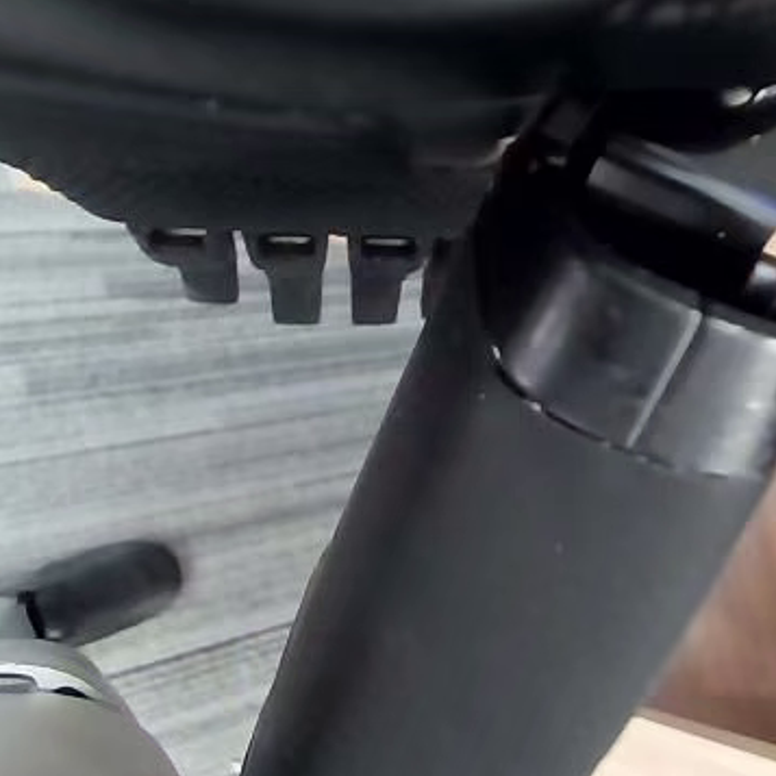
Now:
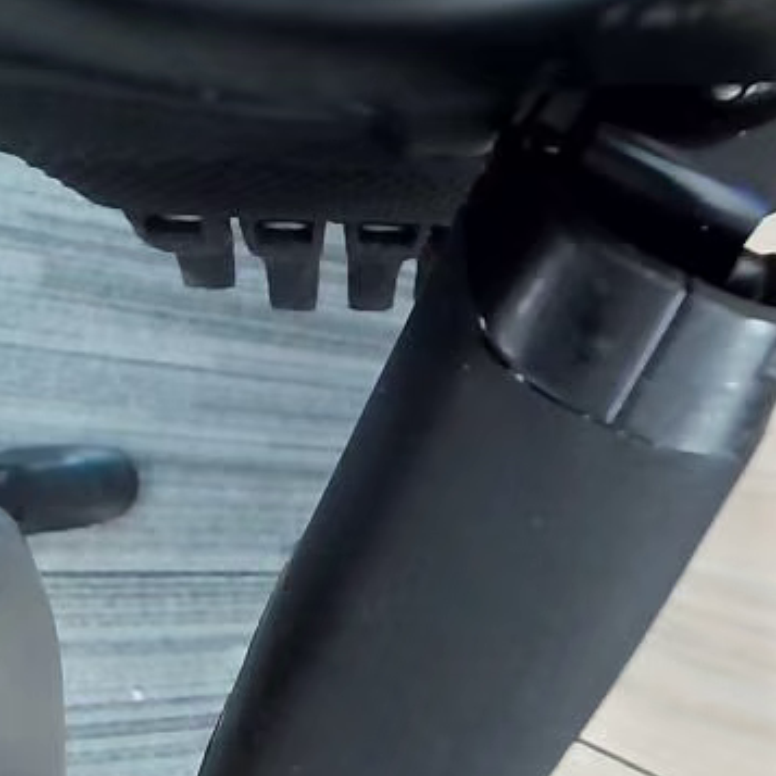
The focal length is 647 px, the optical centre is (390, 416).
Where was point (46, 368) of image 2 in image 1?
[57, 475]
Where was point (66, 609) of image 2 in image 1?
[145, 704]
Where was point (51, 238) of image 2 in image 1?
[24, 344]
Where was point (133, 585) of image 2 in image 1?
[203, 663]
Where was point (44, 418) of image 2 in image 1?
[69, 525]
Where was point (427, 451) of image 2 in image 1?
on the gripper
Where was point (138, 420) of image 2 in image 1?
[161, 500]
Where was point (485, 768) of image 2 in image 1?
on the gripper
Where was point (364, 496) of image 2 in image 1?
on the gripper
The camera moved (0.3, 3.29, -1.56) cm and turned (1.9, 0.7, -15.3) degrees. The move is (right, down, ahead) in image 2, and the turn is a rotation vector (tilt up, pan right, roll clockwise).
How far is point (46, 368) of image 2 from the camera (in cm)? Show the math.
Same point in image 1: (57, 475)
Lens distortion: small
With the camera's turn undone = (57, 475) rotated by (-1.9, -0.7, 15.3) degrees = (40, 405)
Parallax in y = 405 - 368 = 37 px
Pixels from centre = 405 - 416 = -11 px
Depth = (focal length · move down - pixels from centre · move ahead) / parallax = (647 · 3.29 - (-11) · (-1.56)) / 37 = (2128.63 - 17.16) / 37 = 2111.47 / 37 = 57.1 cm
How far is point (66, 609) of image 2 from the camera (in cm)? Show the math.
Same point in image 1: (145, 704)
Lens distortion: small
With the camera's turn undone = (145, 704) rotated by (-1.9, -0.7, 15.3) degrees = (61, 654)
Parallax in y = 654 - 609 = 45 px
Pixels from centre = 654 - 416 = 238 px
Depth = (focal length · move down - pixels from centre · move ahead) / parallax = (647 · 3.29 - 238 · (-1.56)) / 45 = (2128.63 - (-371.28)) / 45 = 2499.91 / 45 = 55.6 cm
